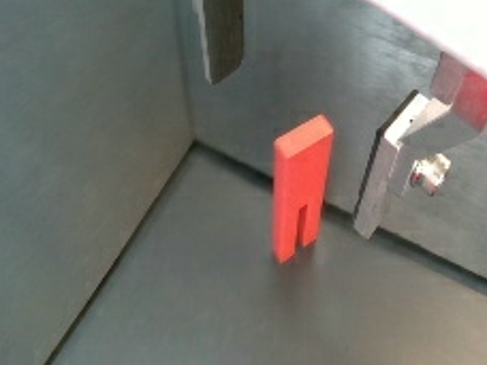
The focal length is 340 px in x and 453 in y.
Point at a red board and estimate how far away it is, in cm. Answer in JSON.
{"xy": [302, 154], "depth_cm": 22.4}
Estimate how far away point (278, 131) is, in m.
0.325
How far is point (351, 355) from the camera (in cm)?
25.8
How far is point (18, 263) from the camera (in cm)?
24.1
